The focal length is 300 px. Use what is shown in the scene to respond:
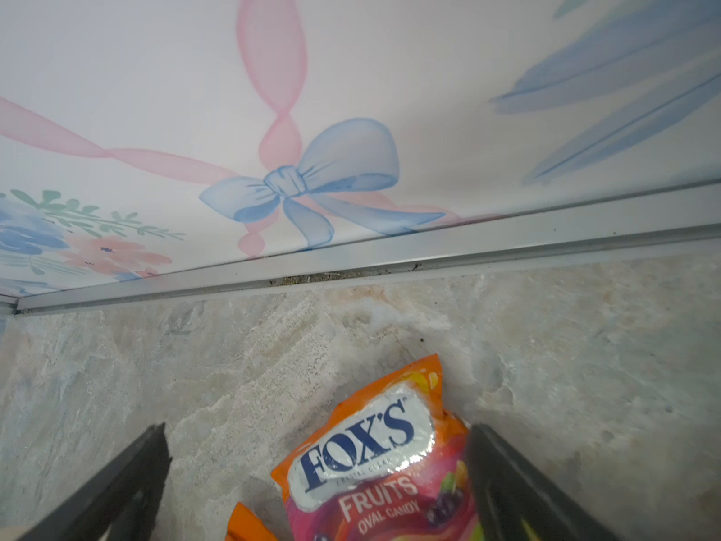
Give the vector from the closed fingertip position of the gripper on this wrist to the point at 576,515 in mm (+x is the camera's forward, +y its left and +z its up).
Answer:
(-25, -59, 5)

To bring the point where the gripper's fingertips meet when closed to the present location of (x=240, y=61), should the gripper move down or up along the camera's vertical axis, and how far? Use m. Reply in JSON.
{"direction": "up", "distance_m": 0.131}

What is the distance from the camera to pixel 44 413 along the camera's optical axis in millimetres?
338

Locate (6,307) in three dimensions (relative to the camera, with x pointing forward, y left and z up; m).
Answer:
(0.471, 0.670, -0.067)

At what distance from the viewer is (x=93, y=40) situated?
104mm

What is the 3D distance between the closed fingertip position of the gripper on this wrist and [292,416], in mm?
152

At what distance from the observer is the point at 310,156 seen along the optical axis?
17.2cm

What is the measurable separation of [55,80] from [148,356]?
267 mm

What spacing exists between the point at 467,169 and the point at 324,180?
8.5 centimetres

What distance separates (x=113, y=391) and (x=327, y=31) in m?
0.393

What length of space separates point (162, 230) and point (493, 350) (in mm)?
274

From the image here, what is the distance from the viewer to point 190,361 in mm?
277

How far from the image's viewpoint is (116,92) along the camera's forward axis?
125 millimetres

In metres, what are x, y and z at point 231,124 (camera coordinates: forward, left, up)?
(0.147, 0.067, 0.071)

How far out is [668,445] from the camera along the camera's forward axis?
0.168 meters

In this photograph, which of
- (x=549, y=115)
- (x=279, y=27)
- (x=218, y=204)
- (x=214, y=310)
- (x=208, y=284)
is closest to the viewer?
(x=279, y=27)

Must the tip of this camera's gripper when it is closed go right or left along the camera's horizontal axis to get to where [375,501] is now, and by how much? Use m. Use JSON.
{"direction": "right", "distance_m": 0.024}

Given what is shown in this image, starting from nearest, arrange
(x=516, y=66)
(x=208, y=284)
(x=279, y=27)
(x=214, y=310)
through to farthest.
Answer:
1. (x=279, y=27)
2. (x=516, y=66)
3. (x=214, y=310)
4. (x=208, y=284)

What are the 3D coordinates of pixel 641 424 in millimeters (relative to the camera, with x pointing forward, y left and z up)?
(172, -134, -70)

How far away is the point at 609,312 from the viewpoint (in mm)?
188

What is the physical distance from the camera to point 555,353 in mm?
190

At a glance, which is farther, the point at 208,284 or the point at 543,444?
the point at 208,284

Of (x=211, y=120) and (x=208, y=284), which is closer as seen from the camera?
(x=211, y=120)

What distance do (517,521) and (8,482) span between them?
59.5 cm

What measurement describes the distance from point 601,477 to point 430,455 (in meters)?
0.083

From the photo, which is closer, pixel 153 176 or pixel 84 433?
pixel 153 176

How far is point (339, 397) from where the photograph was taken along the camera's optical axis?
222 mm
